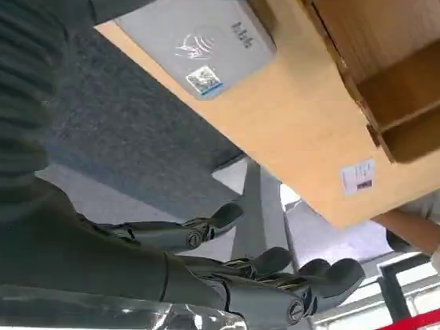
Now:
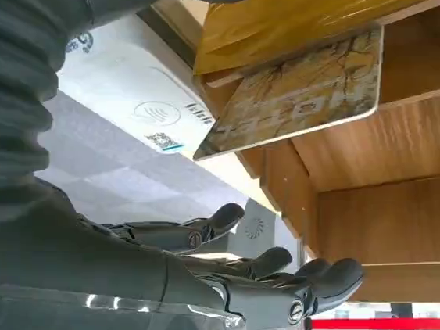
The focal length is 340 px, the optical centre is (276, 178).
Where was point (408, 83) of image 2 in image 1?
out of view
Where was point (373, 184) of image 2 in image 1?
[401, 59]
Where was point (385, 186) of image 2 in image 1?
[412, 57]
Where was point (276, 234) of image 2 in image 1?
hidden
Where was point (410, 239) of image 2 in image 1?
out of view
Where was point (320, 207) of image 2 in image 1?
[361, 93]
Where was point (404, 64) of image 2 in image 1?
out of view
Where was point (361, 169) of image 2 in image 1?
[390, 45]
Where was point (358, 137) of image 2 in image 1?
[385, 10]
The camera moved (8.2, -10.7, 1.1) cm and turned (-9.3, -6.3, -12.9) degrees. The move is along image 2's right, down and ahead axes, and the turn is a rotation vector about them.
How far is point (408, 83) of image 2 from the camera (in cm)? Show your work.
Match in image 1: out of view, so can't triangulate
Depth ≈ 12.3 cm
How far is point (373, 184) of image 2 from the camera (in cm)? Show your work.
Match in image 1: (401, 59)
Lens distortion: small
Without the rotation = (401, 59) rotated by (9.3, 6.3, 12.9) degrees = (489, 25)
Disparity in y = 25 - 184 = -159 px
Pixels from centre = 25 - 178 = -153 px
Depth = (focal length * move down - pixels from centre * move ahead) / disparity = (340 * (-10.7) - (-153) * 1.1) / (-159) = (-3638 - (-168.3)) / (-159) = -3469.7 / (-159) = 21.8 cm
